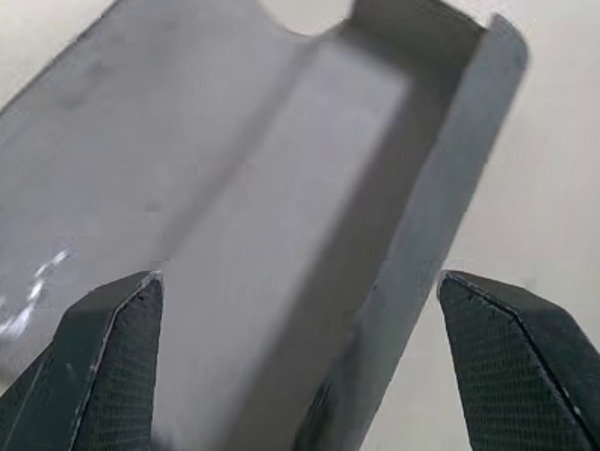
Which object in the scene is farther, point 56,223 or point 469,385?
point 56,223

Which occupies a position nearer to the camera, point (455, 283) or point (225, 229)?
point (455, 283)

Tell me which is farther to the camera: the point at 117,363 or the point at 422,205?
the point at 422,205

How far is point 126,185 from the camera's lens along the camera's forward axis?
17.3cm

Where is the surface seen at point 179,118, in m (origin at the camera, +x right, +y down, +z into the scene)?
(-0.039, -0.034, 0.190)

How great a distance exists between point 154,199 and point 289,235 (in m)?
0.041

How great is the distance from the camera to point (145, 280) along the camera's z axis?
0.098 m

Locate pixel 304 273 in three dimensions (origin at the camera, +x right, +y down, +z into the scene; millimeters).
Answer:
(1, 13, 161)

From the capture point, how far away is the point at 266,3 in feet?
0.739

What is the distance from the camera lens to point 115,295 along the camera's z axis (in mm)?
84

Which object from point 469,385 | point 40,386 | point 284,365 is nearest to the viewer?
point 40,386

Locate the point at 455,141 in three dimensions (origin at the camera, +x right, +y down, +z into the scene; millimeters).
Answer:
(41, -22, 162)

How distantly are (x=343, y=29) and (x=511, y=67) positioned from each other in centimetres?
6.3

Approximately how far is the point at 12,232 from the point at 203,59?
89 millimetres

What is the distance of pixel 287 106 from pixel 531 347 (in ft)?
0.453

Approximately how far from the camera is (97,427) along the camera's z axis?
65 millimetres

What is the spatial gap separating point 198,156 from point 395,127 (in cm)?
6.3

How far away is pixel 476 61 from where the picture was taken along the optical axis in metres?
0.174

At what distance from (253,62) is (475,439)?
15.1 centimetres

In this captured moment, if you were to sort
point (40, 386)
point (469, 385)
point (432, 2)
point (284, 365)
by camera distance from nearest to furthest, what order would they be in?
1. point (40, 386)
2. point (469, 385)
3. point (284, 365)
4. point (432, 2)

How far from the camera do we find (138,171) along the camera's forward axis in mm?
176

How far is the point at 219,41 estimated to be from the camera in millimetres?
211

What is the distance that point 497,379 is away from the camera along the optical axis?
8.3cm
